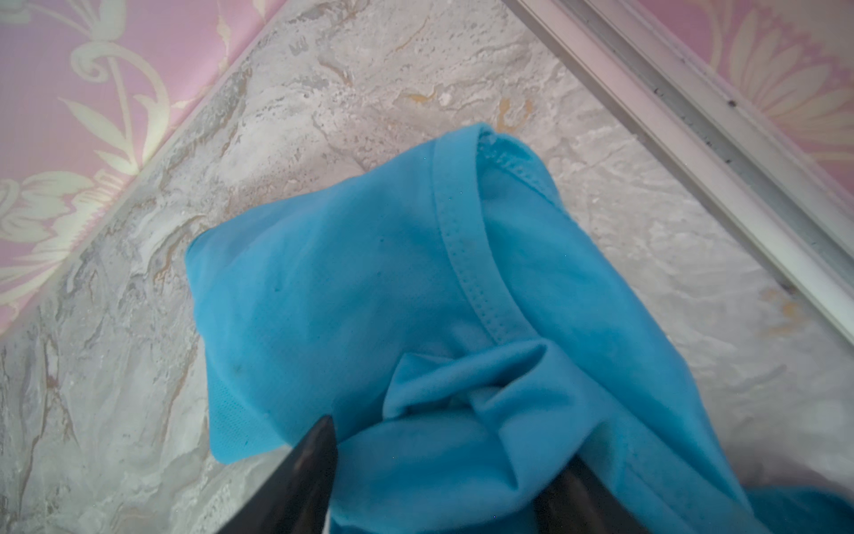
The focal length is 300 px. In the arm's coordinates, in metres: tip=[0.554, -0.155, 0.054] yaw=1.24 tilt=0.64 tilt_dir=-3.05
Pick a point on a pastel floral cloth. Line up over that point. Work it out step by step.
Pastel floral cloth: pixel (111, 67)
Going straight down, the gripper lands at: (448, 396)
Error right in the image ≈ -0.179 m
Error up in the image ≈ 0.154 m
Image right, in the arm's axes = (cos(yaw), sin(yaw)) = (cos(1.24), sin(1.24)) = (0.325, 0.946)
Image up, in the arm's axes = (-sin(yaw), cos(yaw)) = (-0.946, 0.325)
Move = error right × image right + error up × image up = -0.179 × (0.325, 0.946) + 0.154 × (-0.946, 0.325) = (-0.204, -0.119) m
New position = tip + move = (0.554, -0.155) + (-0.204, -0.119) = (0.350, -0.274) m
Length of the move = √((-0.204)² + (-0.119)²) = 0.236 m
Already lined up (within 0.02 m)? 0.236 ≥ 0.02, so no
